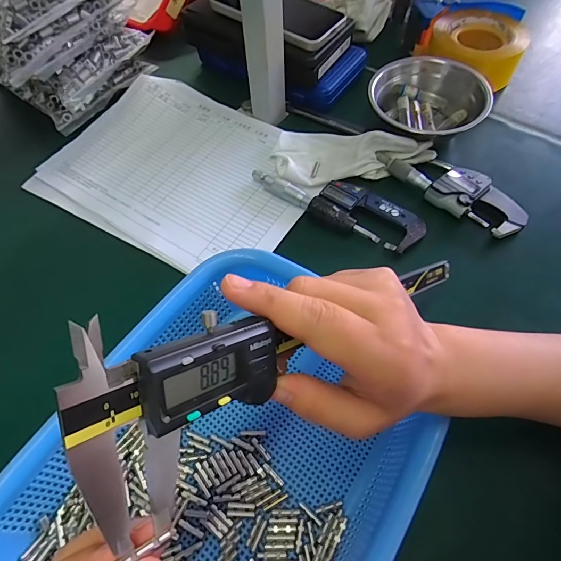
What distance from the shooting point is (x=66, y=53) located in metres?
0.441

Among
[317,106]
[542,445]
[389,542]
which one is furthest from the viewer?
[317,106]

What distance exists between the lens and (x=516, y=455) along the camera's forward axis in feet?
1.063

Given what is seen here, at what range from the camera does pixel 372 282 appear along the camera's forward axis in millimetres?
193

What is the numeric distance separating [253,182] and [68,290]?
292 mm

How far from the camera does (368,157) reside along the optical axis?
0.428 metres

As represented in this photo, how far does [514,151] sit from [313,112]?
23.4 cm

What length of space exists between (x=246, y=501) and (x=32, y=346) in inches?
14.36

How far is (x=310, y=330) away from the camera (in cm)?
16.7

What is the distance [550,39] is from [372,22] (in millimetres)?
244

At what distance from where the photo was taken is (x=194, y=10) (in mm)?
473

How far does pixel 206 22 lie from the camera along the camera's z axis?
1.575 feet

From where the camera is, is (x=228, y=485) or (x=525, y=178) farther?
(x=525, y=178)

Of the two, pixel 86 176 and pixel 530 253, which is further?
pixel 86 176

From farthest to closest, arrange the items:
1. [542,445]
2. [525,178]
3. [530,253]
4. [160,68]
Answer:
[160,68] > [525,178] > [530,253] > [542,445]

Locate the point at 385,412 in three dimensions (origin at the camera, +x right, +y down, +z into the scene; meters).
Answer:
(0.050, 0.062, 0.187)

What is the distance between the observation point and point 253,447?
30.3 cm

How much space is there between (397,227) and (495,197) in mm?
107

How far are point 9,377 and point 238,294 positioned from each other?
1.478 ft

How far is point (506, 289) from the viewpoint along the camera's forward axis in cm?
37.5

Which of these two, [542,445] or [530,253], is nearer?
[542,445]

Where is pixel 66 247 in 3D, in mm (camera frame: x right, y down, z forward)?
(-282, -43, 519)

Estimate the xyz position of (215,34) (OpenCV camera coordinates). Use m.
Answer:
(-0.081, -0.309, 0.491)
